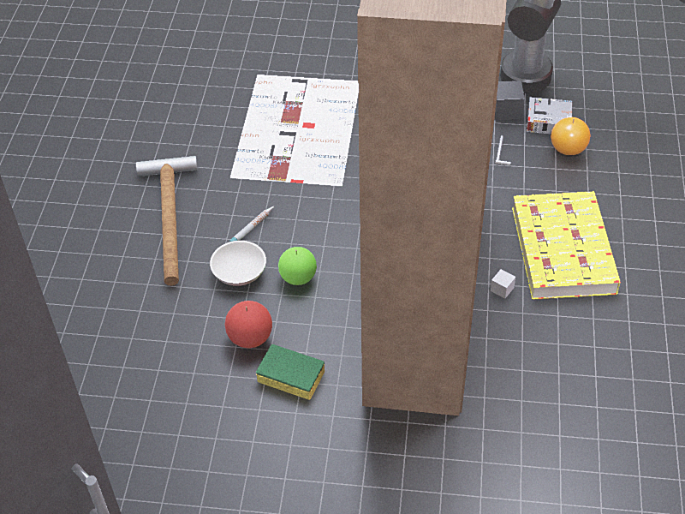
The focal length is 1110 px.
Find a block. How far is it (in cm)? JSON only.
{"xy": [509, 101], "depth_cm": 211.7}
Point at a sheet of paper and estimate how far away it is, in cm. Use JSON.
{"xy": [297, 130], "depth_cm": 214.5}
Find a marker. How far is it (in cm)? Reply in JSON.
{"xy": [252, 225], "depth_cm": 197.0}
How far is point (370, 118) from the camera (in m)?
1.275
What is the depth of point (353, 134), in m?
2.136
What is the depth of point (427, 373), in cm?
164.1
